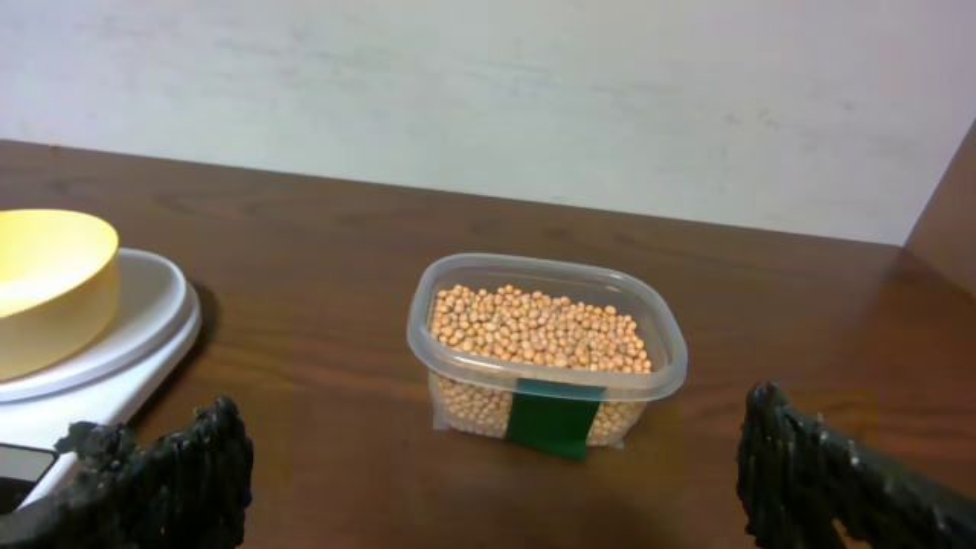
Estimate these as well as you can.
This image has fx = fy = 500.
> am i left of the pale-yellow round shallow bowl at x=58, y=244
No.
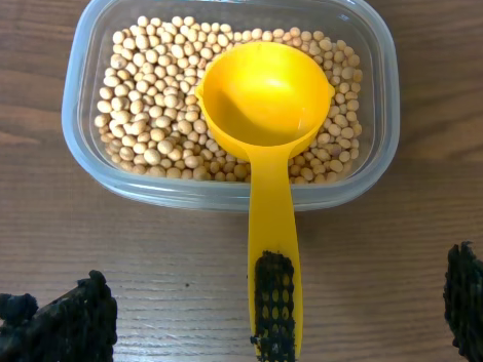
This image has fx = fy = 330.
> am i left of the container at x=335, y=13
Yes.
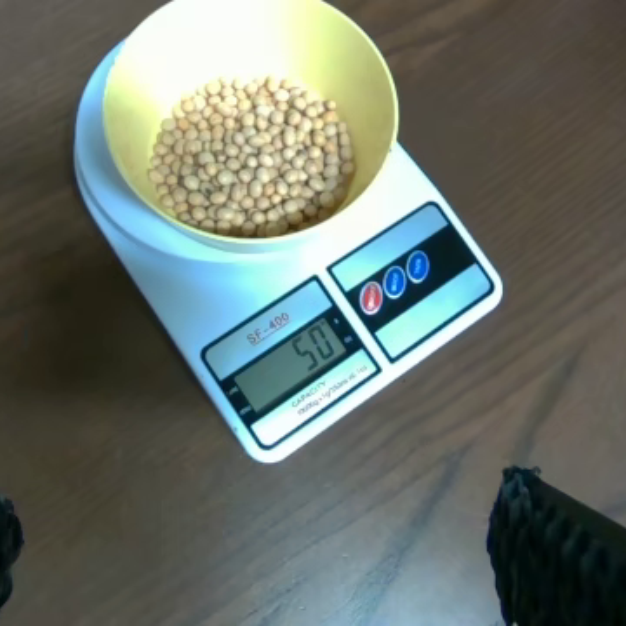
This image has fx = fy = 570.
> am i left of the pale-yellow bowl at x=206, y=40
No.
